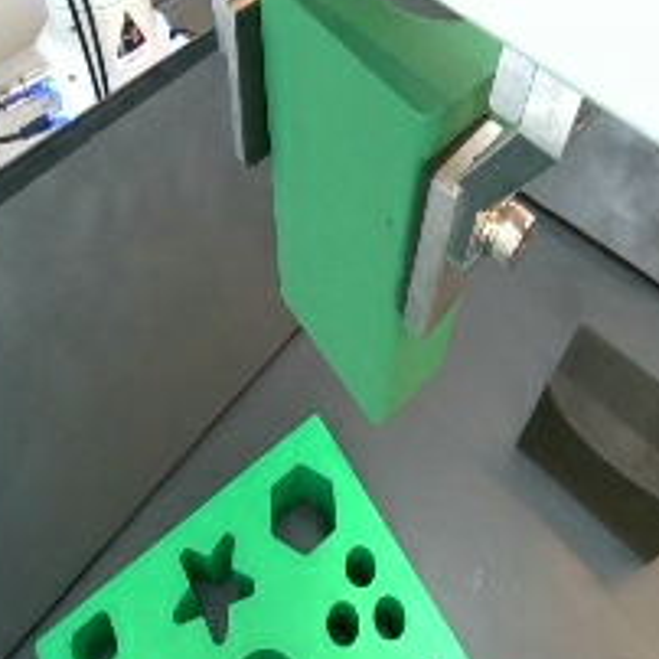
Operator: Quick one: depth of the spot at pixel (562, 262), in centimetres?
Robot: Roughly 57.2 centimetres
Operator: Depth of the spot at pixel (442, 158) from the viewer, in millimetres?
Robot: Roughly 115 millimetres
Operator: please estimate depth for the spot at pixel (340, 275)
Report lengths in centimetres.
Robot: Roughly 16.5 centimetres
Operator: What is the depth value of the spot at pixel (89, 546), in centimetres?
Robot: Roughly 39.9 centimetres
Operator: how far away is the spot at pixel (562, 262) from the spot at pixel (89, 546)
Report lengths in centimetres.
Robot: Roughly 51.5 centimetres
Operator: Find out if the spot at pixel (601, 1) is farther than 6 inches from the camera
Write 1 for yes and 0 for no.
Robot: 0
